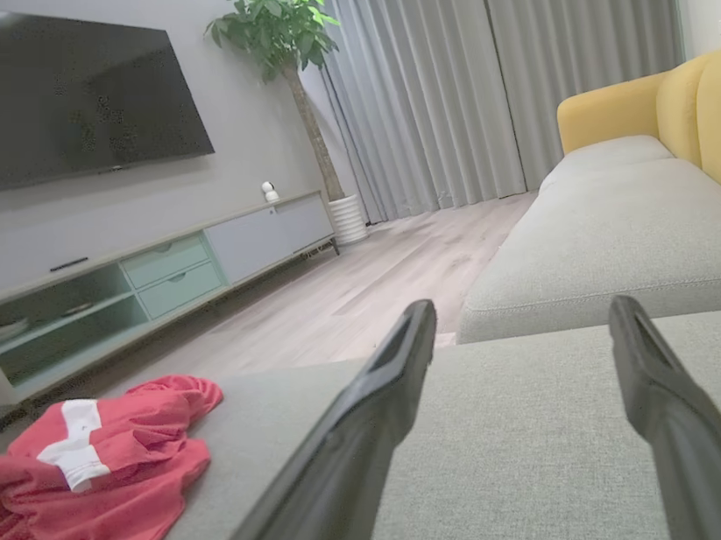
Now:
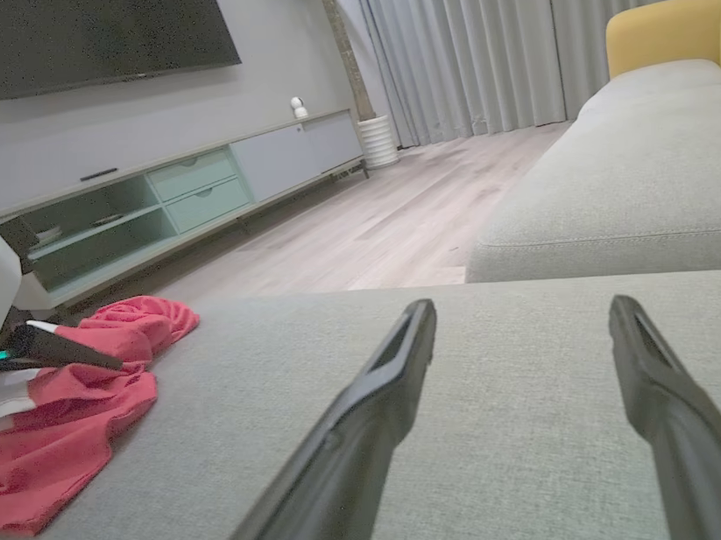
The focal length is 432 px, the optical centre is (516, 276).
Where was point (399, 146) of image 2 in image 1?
[367, 223]
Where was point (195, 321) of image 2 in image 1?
[221, 395]
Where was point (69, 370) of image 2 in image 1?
[132, 435]
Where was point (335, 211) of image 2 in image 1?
[309, 288]
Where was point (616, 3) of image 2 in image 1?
[564, 88]
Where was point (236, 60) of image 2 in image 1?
[209, 150]
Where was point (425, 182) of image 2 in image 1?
[397, 256]
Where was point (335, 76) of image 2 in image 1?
[304, 161]
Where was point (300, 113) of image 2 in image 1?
[271, 196]
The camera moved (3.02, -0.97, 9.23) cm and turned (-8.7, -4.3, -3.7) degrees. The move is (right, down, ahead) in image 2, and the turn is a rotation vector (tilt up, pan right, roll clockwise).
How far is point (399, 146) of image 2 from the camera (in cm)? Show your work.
Match in image 1: (367, 223)
Lens distortion: small
With the camera's turn undone = (367, 223) rotated by (8.7, 4.3, 3.7) degrees = (404, 148)
Disparity in x = 404 - 399 = 5 px, too small to triangulate
Estimated depth: about 416.3 cm
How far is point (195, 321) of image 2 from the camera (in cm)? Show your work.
Match in image 1: (221, 395)
Lens distortion: small
With the camera's turn undone = (221, 395) rotated by (8.7, 4.3, 3.7) degrees = (269, 306)
Disparity in x = 269 - 195 = 74 px
Pixels from centre = 269 - 516 = -247 px
Depth = (focal length * move right - pixels from centre * move ahead) / disparity = (432 * 3.02 - (-247) * 9.23) / 74 = (1304.64 - (-2279.81)) / 74 = 3584.45 / 74 = 48.4 cm
